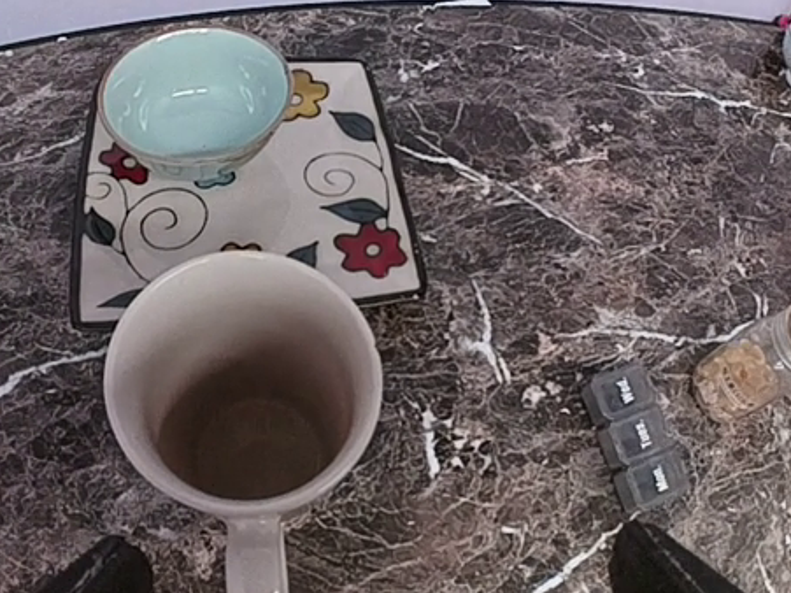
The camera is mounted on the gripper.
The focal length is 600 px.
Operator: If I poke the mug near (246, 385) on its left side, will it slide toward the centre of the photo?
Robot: yes
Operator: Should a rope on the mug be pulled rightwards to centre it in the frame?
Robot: yes
